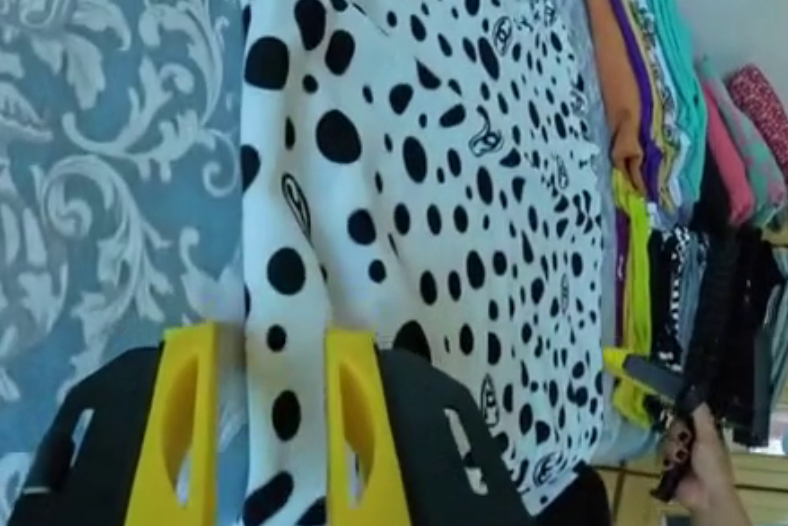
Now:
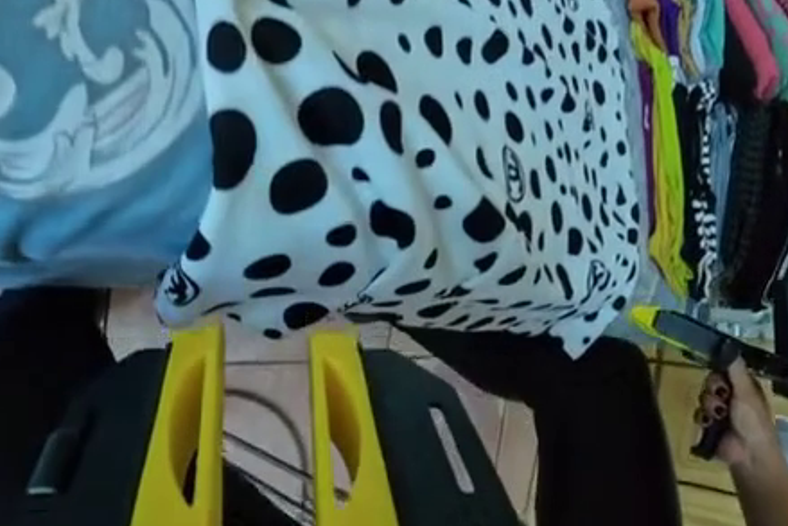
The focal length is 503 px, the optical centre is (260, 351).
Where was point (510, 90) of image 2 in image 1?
[493, 309]
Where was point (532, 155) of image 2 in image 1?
[508, 369]
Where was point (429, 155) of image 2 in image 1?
hidden
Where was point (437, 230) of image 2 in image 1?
hidden
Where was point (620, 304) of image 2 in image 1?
[580, 466]
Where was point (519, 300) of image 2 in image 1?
hidden
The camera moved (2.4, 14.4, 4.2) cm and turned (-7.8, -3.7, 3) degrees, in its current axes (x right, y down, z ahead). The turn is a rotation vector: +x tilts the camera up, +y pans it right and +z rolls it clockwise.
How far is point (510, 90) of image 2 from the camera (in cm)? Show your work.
In image 1: (493, 309)
Lens distortion: too large to triangulate
Estimated depth ≈ 44.0 cm
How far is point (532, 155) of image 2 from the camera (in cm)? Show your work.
In image 1: (508, 369)
Lens distortion: too large to triangulate
Estimated depth ≈ 47.0 cm
